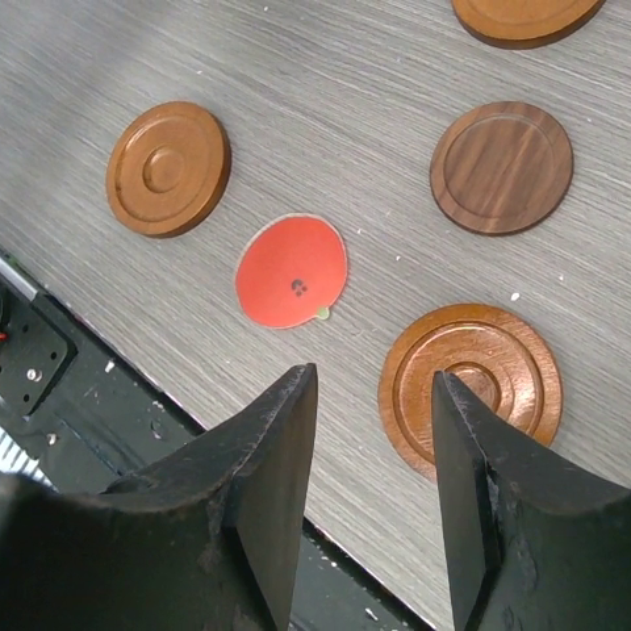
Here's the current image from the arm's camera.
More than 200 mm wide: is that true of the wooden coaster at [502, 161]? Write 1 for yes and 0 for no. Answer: 0
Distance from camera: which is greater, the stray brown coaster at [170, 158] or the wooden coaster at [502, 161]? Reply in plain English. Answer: Seen from the camera, of the stray brown coaster at [170, 158] and the wooden coaster at [502, 161] the further one is the stray brown coaster.
